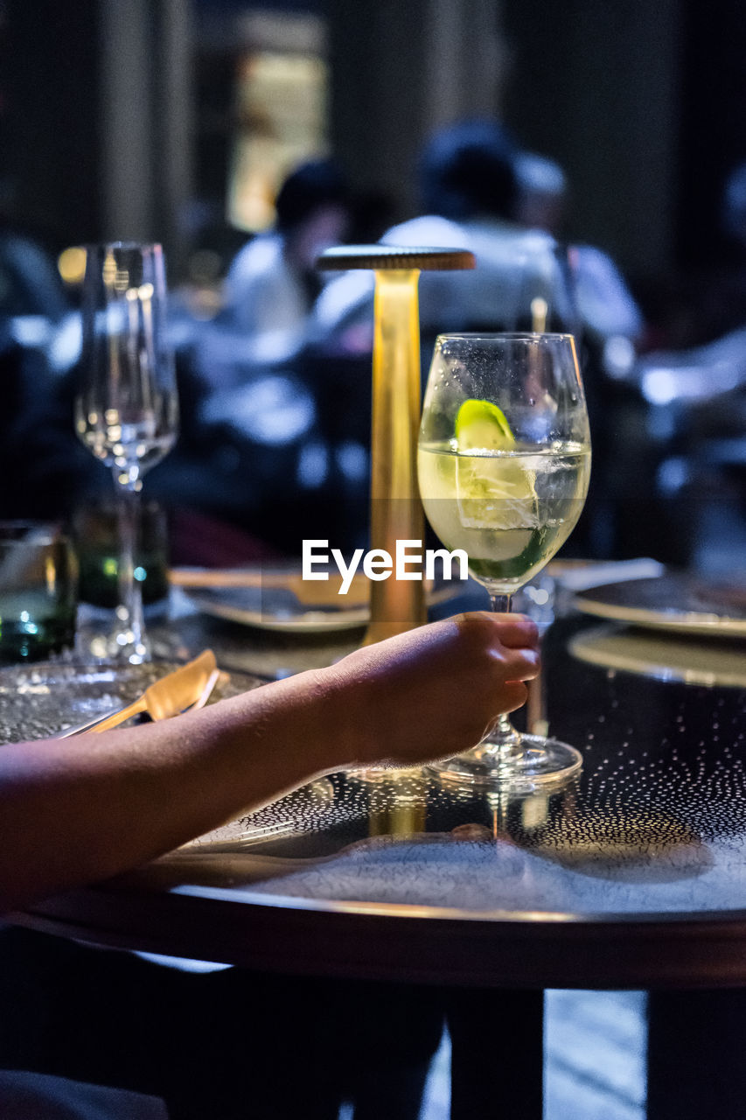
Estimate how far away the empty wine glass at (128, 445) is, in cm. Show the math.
Opposite edges: (126, 243), (126, 660)
Real size: about 24.1 cm
Size in pixels = 660 - 243 = 417 px
Focal length: about 2520 px
Distance from the camera = focal length * real size / size in pixels = 2520 * 24.1 / 417 = 145.6 cm
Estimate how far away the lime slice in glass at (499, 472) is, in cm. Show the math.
Opposite edges: (486, 400), (488, 527)
Real size: about 6.1 cm
Size in pixels = sqrt((488 - 486)^2 + (527 - 400)^2) = 127 px
Distance from the camera = focal length * real size / size in pixels = 2520 * 6.1 / 127 = 121.0 cm
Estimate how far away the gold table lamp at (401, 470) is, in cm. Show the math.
Opposite edges: (393, 247), (393, 636)
Real size: about 20.5 cm
Size in pixels = 636 - 247 = 389 px
Distance from the camera = focal length * real size / size in pixels = 2520 * 20.5 / 389 = 132.8 cm
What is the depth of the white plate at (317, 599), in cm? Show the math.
Opposite edges: (173, 585), (465, 585)
Real size: about 17.4 cm
Size in pixels = 465 - 173 = 292 px
Distance from the camera = focal length * real size / size in pixels = 2520 * 17.4 / 292 = 150.2 cm
